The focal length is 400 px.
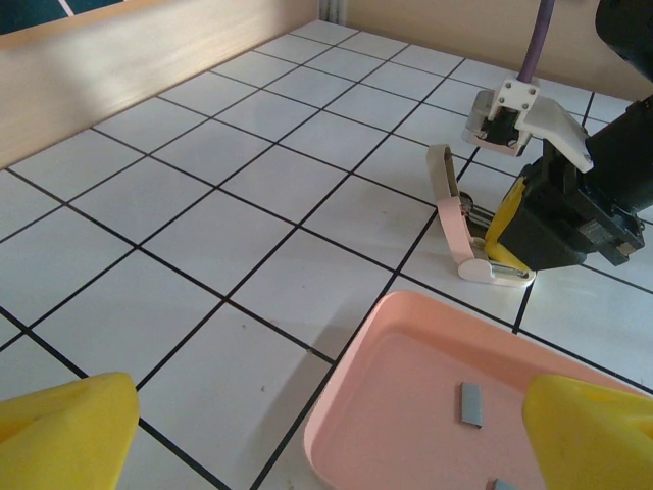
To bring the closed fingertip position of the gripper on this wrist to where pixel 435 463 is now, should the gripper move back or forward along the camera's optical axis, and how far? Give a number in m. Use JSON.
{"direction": "forward", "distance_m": 0.142}

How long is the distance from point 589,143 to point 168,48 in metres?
0.506

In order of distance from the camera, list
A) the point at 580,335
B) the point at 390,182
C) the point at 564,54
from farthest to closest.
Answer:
the point at 564,54 → the point at 390,182 → the point at 580,335

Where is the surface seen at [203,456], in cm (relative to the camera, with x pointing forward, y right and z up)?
(23.6, -7.1, -12.3)

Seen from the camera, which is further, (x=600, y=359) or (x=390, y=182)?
(x=390, y=182)

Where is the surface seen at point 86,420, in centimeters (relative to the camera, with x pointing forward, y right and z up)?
(7.6, -4.5, -3.3)

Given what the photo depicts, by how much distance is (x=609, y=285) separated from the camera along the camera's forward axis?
33.9 cm

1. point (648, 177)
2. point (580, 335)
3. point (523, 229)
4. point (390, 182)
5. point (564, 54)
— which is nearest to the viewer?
point (648, 177)

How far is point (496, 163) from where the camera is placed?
0.458 m

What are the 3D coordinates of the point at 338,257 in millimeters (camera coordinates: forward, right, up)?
(349, 12, -9)

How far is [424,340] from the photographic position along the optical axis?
0.939ft

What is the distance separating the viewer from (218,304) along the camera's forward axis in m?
0.311

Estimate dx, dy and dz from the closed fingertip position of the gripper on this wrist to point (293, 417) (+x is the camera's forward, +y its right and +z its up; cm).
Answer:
(16.1, -2.1, -7.3)

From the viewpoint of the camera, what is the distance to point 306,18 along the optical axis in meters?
0.758

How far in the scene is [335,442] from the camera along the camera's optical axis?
0.794ft

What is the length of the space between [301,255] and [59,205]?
0.238m

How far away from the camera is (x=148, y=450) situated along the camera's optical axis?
237 millimetres

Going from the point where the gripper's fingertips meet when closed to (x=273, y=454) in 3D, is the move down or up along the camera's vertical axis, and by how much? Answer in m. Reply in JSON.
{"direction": "down", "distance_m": 0.089}

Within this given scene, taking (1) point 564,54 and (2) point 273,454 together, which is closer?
(2) point 273,454

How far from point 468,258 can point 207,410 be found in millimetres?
223

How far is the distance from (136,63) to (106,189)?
0.200 metres

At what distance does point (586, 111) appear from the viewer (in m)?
0.557

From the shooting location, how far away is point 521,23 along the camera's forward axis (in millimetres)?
652

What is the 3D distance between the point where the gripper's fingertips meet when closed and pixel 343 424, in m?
0.174

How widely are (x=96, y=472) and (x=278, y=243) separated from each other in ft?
0.929

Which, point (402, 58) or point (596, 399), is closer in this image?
point (596, 399)

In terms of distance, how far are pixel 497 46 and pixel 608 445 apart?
768 mm
